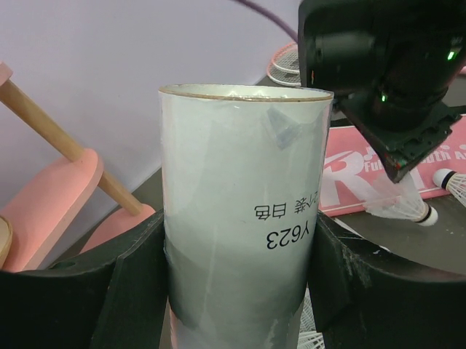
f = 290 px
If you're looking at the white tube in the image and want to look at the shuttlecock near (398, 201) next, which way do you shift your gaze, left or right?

right

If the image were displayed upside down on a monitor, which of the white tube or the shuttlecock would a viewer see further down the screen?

the white tube

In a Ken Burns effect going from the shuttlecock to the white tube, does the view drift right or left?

left

